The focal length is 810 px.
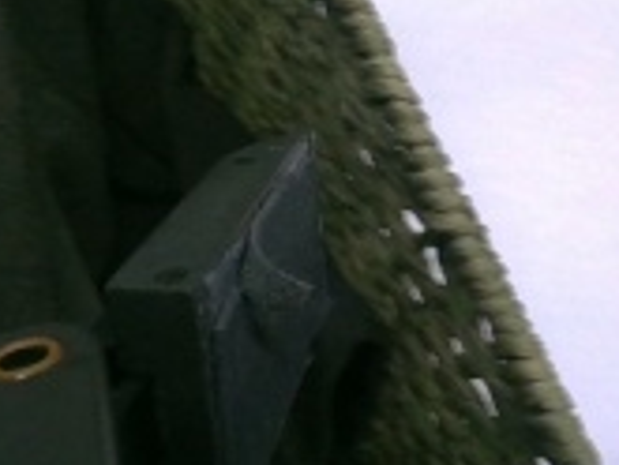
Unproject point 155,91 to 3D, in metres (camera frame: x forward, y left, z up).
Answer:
(0.238, 0.041, 0.040)

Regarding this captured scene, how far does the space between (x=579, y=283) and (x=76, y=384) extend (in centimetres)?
21.5

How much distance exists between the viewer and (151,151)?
240 mm

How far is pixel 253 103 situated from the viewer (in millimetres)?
203

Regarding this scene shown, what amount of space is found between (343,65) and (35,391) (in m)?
0.085

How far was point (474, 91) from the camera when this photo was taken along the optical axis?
27.8 centimetres

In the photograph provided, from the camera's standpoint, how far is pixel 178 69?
0.234 metres

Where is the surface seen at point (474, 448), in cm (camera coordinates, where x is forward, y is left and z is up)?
(14.2, -2.9, -3.8)

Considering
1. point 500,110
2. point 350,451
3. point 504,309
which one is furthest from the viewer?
point 500,110

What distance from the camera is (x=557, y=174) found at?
27.3cm

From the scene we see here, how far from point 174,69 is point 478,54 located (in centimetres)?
10.9

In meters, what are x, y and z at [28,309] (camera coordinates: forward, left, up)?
(0.199, 0.060, -0.017)

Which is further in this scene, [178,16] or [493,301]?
[178,16]

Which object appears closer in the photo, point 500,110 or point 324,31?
point 324,31

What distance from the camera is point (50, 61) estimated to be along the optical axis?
0.789ft

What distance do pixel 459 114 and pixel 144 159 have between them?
4.03 inches

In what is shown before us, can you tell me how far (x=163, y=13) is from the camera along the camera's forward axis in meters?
0.236

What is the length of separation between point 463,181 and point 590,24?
95 millimetres

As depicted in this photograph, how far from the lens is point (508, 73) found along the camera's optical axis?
11.15 inches

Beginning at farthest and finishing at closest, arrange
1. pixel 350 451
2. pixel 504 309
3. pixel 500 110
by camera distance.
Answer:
pixel 500 110 → pixel 350 451 → pixel 504 309

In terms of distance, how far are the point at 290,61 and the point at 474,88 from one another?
0.419ft

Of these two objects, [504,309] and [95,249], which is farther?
[95,249]

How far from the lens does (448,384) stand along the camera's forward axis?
14.4 centimetres
